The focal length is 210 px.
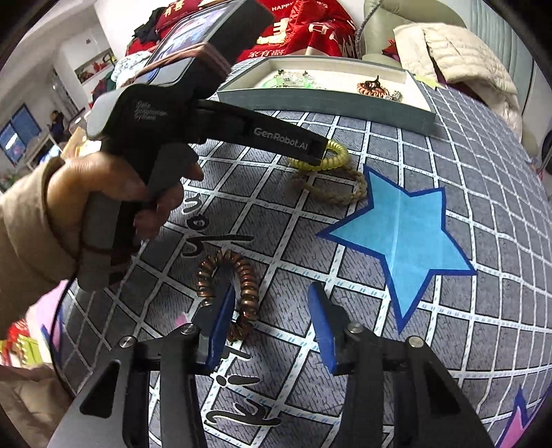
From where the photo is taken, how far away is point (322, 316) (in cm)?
8.9

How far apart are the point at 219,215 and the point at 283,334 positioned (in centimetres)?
10.6

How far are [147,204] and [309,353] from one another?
135 mm

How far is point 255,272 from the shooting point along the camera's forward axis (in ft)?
0.466

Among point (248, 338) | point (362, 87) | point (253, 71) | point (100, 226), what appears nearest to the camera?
point (100, 226)

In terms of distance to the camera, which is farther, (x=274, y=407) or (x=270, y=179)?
(x=270, y=179)

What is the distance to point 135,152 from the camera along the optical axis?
2.94 inches

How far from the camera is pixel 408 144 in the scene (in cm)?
18.4

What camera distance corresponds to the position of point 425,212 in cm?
14.1

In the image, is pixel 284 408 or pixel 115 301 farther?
pixel 115 301

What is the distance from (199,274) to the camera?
14.2 centimetres

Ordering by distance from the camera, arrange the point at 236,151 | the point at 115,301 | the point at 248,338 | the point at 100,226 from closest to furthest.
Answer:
the point at 100,226
the point at 248,338
the point at 115,301
the point at 236,151

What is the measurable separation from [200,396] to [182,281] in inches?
3.35

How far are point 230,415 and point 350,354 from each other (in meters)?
0.090

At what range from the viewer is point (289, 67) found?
1.118 ft

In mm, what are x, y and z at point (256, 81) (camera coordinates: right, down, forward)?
(-26, -290, 321)

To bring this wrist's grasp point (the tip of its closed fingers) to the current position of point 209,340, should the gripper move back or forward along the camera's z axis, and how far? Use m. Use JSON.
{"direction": "back", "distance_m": 0.056}

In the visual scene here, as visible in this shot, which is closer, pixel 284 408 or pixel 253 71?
pixel 284 408

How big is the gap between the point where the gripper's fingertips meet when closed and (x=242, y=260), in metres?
0.031

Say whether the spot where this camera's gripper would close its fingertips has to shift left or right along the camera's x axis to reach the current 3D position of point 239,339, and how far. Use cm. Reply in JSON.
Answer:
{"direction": "left", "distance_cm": 2.0}

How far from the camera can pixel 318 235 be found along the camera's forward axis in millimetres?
148

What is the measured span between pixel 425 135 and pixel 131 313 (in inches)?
14.27

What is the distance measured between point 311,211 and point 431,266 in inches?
4.03

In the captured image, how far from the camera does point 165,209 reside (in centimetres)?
12.9

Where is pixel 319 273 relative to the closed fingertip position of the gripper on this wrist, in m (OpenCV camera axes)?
(0.031, -0.012, 0.005)

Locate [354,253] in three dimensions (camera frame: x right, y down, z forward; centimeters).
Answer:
(5.7, 1.2, 13.7)

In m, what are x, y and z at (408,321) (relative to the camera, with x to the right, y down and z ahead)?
(0.089, 0.055, 0.106)
